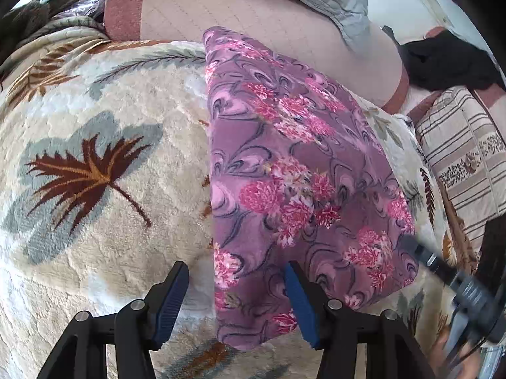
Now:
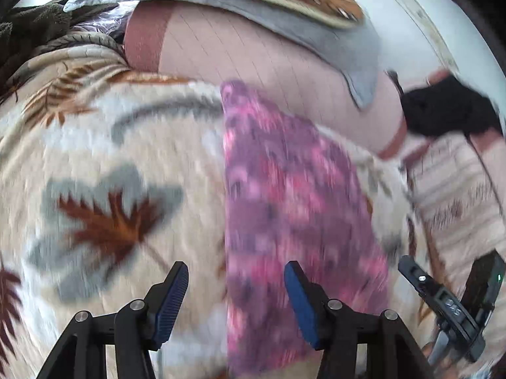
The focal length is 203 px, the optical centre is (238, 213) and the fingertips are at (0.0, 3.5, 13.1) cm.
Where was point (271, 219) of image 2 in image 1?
[265, 142]
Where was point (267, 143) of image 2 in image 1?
[250, 70]
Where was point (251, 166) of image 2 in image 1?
[236, 90]
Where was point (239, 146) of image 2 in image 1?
[218, 75]
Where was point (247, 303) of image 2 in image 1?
[239, 243]
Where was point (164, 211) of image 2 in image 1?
[140, 149]
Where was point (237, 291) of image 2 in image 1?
[224, 226]
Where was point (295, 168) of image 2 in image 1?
[288, 91]
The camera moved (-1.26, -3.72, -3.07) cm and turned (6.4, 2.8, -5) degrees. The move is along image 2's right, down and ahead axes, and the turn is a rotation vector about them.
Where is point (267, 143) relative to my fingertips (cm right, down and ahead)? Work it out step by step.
In image 1: (250, 70)
Lens distortion: too large to triangulate
Estimated depth ≈ 19.1 cm
Right of the camera ≈ 2.9 cm
Down from the camera ≈ -6.9 cm
From the fingertips = (right, down, depth) - fingertips = (2.9, -6.9, 19.1) - (0.0, 3.5, 13.1) = (2.9, -10.4, 6.0) cm
If I closed now, would that point be between the fingertips? no
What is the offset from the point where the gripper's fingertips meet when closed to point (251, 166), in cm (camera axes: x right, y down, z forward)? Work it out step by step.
In image 1: (236, 90)
Lens distortion: too large to triangulate
Estimated depth ≈ 17.4 cm
Right of the camera = (x - centre x) × depth / focal length = (251 - 238) × 17.4 / 203 = 1.1 cm
Down from the camera = (y - centre y) × depth / focal length = (166 - 213) × 17.4 / 203 = -4.0 cm
From the fingertips = (right, down, depth) - fingertips = (1.1, -4.0, 17.4) - (0.0, 3.5, 13.1) = (1.1, -7.5, 4.3) cm
If I closed now, would that point be between the fingertips? no
